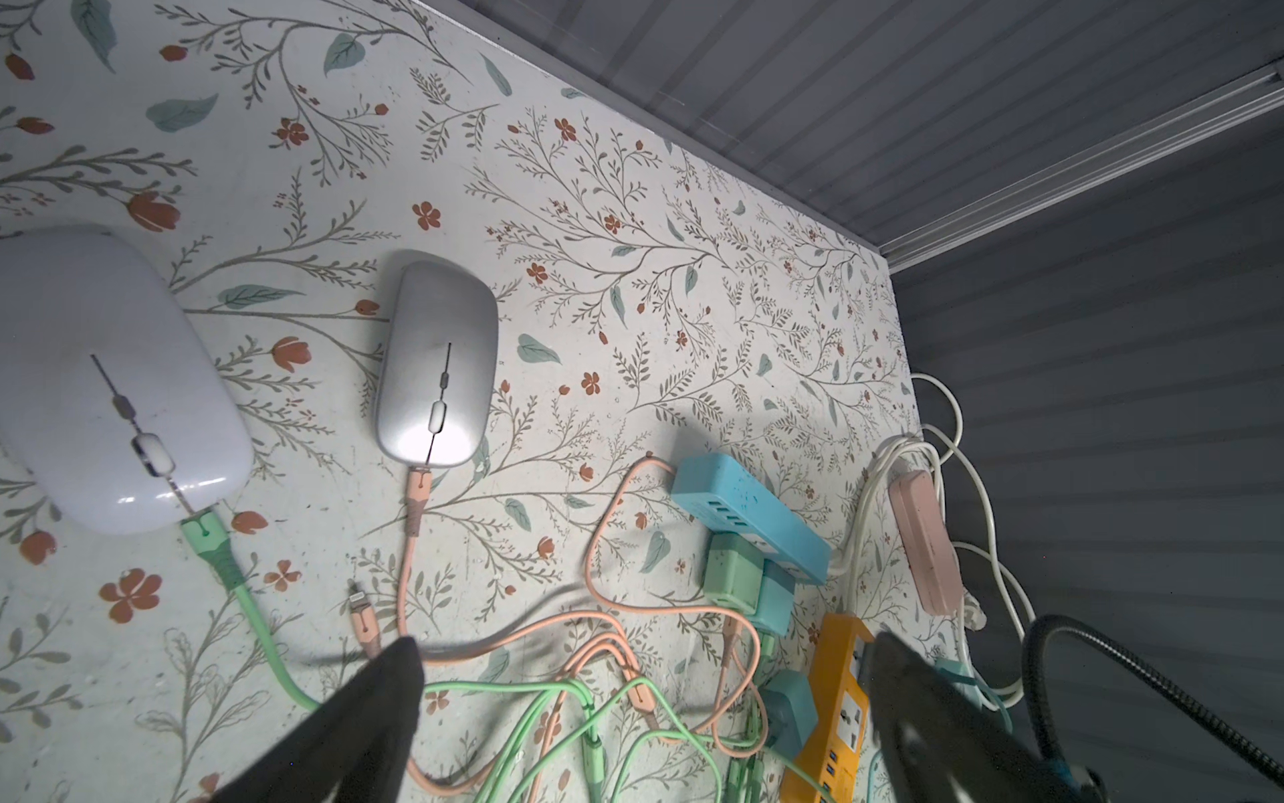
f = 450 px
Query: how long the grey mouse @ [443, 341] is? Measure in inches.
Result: I'd say 4.3in.
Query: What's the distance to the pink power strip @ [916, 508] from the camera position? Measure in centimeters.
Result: 56.3cm, roughly.
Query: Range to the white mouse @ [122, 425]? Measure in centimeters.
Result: Close to 16.4cm.
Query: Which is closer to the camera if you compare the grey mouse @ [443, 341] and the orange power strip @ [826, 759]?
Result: It looks like the grey mouse is nearer.
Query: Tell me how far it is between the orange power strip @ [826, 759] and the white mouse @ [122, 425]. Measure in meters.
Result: Around 0.467m.
